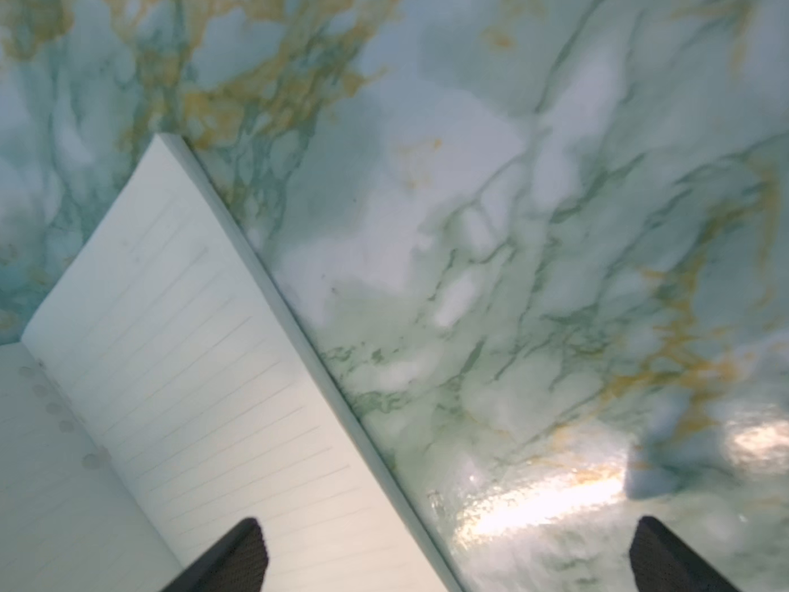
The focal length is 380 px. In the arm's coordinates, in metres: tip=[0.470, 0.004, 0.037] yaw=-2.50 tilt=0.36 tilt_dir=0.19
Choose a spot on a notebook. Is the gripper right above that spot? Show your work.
Notebook: at (74, 453)
Spot straight below the gripper: (461, 473)
Gap right in the picture ≈ -0.179 m
Gap up in the picture ≈ -0.030 m, ignoring height (the point only appears above the landing spot because of the viewpoint)
Picture right, in the arm's axes = (cos(yaw), sin(yaw)) = (cos(-2.50), sin(-2.50)) = (-0.801, -0.598)
Picture up, in the arm's axes = (-sin(yaw), cos(yaw)) = (0.598, -0.801)
Move = gap right × picture right + gap up × picture up = -0.179 × (-0.801, -0.598) + (-0.030) × (0.598, -0.801) = (0.125, 0.131) m
New position = tip + move = (0.470, 0.004) + (0.125, 0.131) = (0.595, 0.135) m
Length of the move = √(0.125² + 0.131²) = 0.181 m
Lined up (within 0.02 m)? 0.181 ≥ 0.02, so no
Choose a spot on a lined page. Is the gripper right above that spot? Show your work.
Lined page: at (164, 335)
Spot straight below the gripper: (461, 473)
Gap right in the picture ≈ -0.115 m
Gap up in the picture ≈ 0.030 m
Picture right, in the arm's axes = (cos(yaw), sin(yaw)) = (cos(-2.50), sin(-2.50)) = (-0.801, -0.598)
Picture up, in the arm's axes = (-sin(yaw), cos(yaw)) = (0.598, -0.801)
Move = gap right × picture right + gap up × picture up = -0.115 × (-0.801, -0.598) + 0.030 × (0.598, -0.801) = (0.110, 0.045) m
New position = tip + move = (0.470, 0.004) + (0.110, 0.045) = (0.580, 0.049) m
Length of the move = √(0.110² + 0.045²) = 0.119 m
Lined up (within 0.02 m)? 0.119 ≥ 0.02, so no
